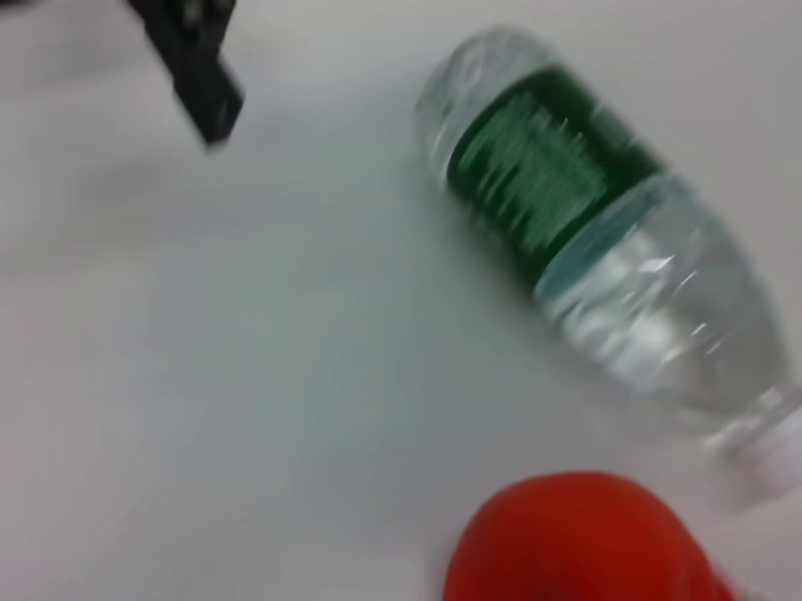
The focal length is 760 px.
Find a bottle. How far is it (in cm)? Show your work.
Location: (647, 282)
Edges: (560, 327), (699, 202)
Size in pixels = sqrt((699 - 560)**2 + (327 - 202)**2) = 187 px
Physical size ~ 5.8 cm
Depth = focal length * physical size / size in pixels = 760 * 5.8 / 187 = 23.6 cm
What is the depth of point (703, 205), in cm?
24.0
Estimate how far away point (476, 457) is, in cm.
25.7
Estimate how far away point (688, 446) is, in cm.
25.9
